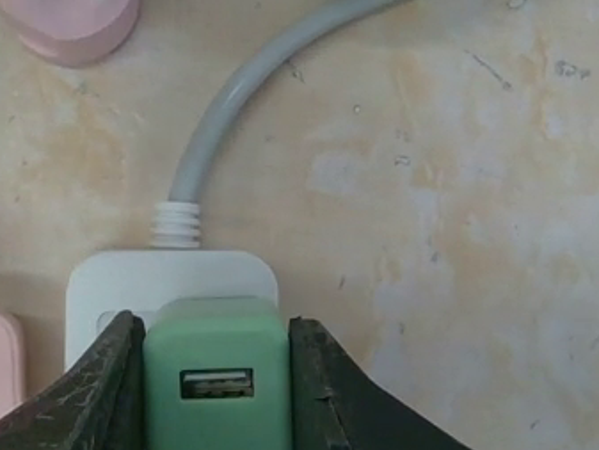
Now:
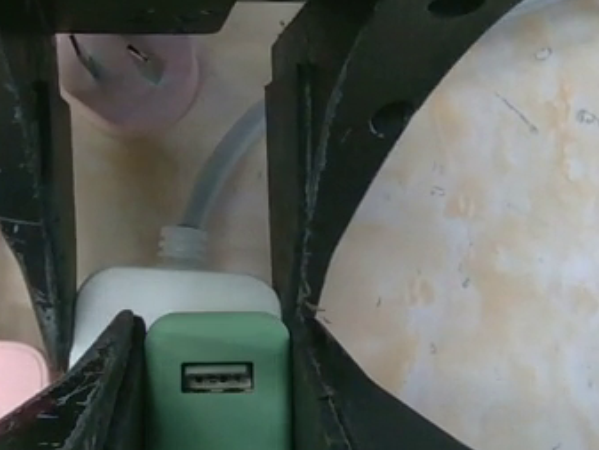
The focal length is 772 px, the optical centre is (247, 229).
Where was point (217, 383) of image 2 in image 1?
moved
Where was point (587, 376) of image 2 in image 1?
[568, 347]
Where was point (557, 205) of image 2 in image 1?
[534, 168]
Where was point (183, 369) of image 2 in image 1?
moved
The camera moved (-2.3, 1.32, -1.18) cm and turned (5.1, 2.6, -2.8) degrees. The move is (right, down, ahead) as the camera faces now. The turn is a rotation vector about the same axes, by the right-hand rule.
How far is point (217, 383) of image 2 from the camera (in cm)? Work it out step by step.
In image 1: it moved, so can't triangulate
Estimated depth ≈ 12.9 cm
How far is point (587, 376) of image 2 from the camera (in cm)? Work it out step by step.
In image 1: (568, 347)
Lens distortion: small
Without the rotation = (568, 347) rotated by (-5.1, -2.6, 2.8) degrees = (525, 431)
Shift in x = 525 - 587 = -62 px
Pixels from centre = 525 - 247 = 278 px
Depth = (focal length * move right - pixels from centre * move ahead) / shift = (772 * (-2.3) - 278 * (-1.18)) / (-62) = (-1775.6 - (-328.04)) / (-62) = -1447.56 / (-62) = 23.3 cm
